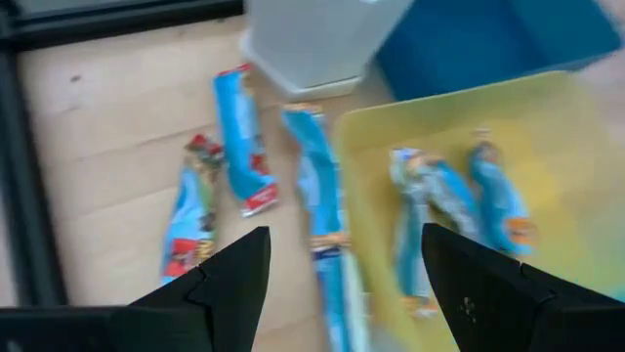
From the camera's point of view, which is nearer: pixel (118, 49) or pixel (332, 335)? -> That's pixel (332, 335).
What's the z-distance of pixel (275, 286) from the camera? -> That's 9.9 inches.
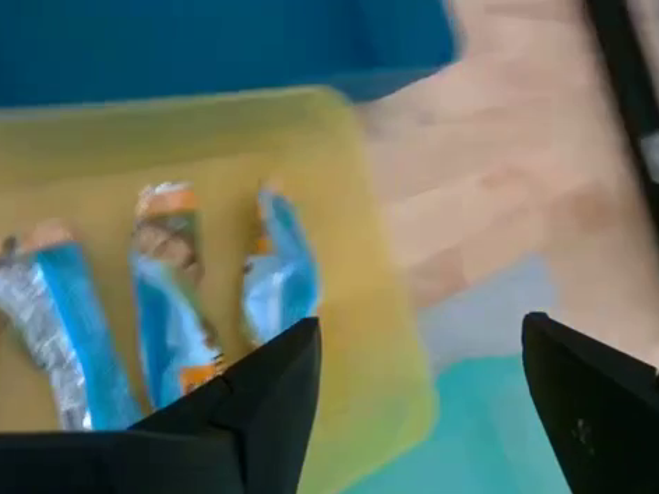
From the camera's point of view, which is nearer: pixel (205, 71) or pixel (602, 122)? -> That's pixel (205, 71).
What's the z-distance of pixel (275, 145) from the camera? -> That's 10.7 inches.
